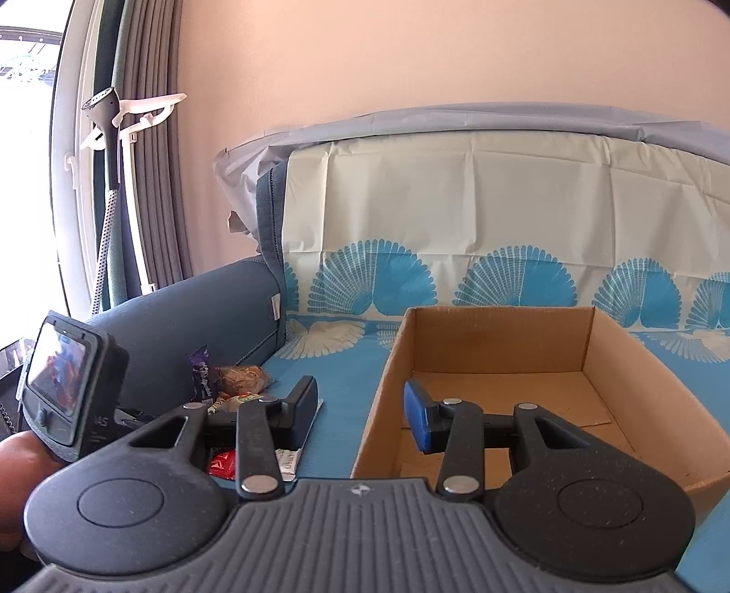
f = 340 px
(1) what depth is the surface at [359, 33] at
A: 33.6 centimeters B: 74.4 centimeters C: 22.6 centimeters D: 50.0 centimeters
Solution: B
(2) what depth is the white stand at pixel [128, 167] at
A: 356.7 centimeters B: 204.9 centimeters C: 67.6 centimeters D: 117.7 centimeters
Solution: C
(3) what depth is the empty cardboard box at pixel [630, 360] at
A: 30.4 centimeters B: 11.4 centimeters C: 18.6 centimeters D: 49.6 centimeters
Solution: A
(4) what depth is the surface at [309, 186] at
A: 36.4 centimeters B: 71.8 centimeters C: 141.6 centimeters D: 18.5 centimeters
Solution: B
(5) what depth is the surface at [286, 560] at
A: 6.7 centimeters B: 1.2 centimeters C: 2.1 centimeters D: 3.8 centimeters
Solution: D
